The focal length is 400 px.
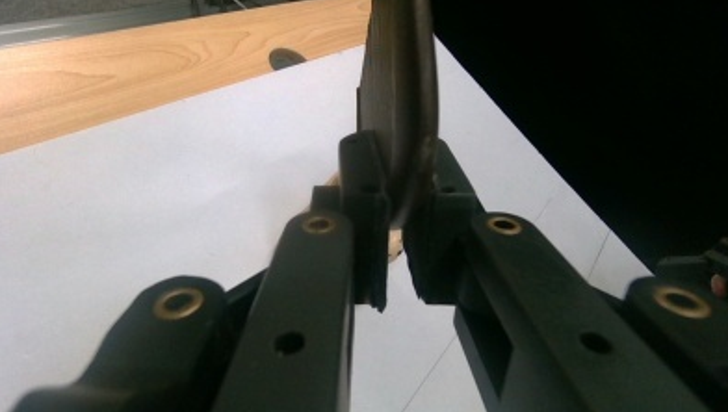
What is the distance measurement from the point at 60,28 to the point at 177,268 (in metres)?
1.168

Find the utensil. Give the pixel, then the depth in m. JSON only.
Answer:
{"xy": [396, 65], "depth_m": 0.077}

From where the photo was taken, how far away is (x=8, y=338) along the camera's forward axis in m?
0.210

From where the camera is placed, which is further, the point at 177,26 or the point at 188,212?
the point at 177,26

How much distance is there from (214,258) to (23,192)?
0.395 feet

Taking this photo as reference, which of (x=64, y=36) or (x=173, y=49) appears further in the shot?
(x=64, y=36)

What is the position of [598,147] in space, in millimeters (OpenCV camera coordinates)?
(489, -122, 836)

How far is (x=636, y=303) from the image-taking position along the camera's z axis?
0.064 metres

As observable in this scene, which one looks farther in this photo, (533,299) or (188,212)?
(188,212)

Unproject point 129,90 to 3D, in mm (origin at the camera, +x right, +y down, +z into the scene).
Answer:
(-197, -97, 334)

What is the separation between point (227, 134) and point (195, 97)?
43mm

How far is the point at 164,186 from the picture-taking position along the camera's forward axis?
0.951ft

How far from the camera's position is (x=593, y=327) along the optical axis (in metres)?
0.057

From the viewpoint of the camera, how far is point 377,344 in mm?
311

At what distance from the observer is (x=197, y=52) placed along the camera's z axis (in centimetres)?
38.8

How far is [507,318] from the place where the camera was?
65mm

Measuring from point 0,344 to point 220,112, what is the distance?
0.215 metres

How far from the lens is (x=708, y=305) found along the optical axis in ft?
0.204
